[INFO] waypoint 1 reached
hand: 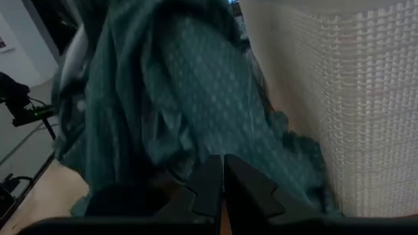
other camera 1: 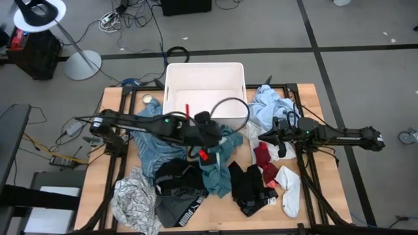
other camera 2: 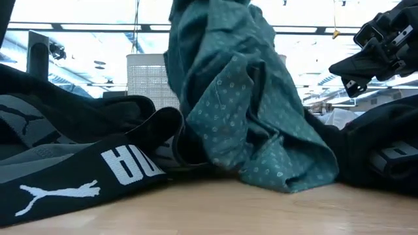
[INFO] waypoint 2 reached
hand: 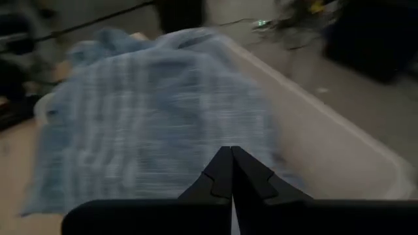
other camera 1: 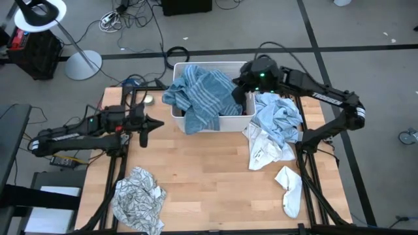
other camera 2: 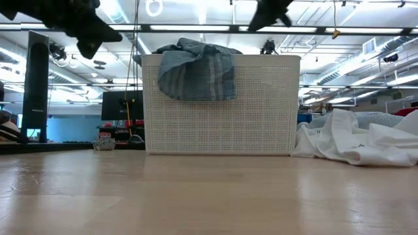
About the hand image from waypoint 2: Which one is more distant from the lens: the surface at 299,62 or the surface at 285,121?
surface at 299,62
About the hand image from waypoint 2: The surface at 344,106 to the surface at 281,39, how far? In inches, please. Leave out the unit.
38.2
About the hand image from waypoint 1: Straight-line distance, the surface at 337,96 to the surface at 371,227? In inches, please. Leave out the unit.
6.2
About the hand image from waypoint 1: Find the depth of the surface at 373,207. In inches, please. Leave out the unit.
8.6
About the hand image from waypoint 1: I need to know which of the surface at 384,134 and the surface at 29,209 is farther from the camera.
surface at 29,209
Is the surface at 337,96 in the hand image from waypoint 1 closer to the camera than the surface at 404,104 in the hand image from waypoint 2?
yes
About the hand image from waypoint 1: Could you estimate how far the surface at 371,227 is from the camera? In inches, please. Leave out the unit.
1.4
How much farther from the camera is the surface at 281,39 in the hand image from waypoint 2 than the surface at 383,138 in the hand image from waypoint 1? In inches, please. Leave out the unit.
82.0
